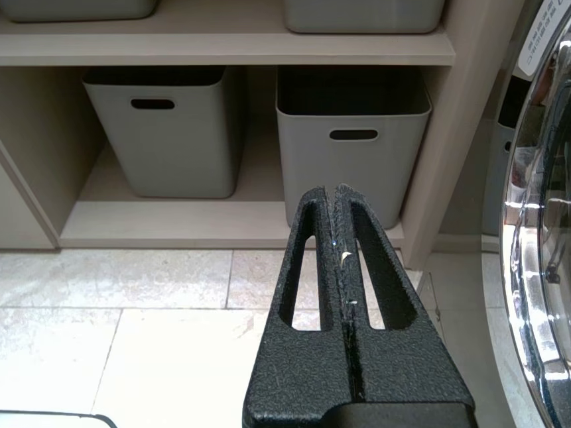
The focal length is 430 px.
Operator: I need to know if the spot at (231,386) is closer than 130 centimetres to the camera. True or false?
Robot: true
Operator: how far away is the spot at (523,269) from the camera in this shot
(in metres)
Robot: 0.416 metres
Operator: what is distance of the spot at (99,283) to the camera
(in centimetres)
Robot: 87.2 centimetres
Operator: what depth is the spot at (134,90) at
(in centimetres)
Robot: 75.2 centimetres
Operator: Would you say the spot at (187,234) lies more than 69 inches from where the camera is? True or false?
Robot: false
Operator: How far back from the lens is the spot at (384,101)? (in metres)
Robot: 0.914 metres
